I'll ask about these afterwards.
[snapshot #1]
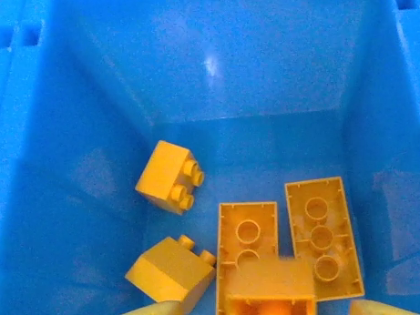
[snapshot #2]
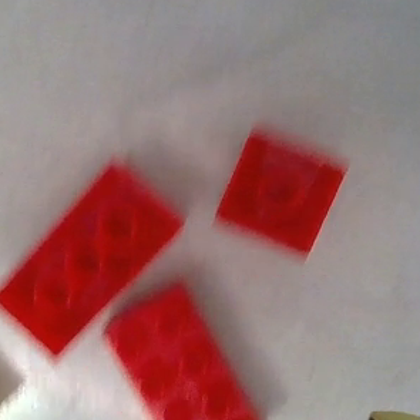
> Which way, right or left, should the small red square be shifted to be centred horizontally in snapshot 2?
Left
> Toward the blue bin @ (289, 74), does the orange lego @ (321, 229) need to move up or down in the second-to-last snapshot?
Up
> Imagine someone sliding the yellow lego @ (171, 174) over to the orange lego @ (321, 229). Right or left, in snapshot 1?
Right
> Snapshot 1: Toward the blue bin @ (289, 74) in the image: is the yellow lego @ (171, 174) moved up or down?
Up
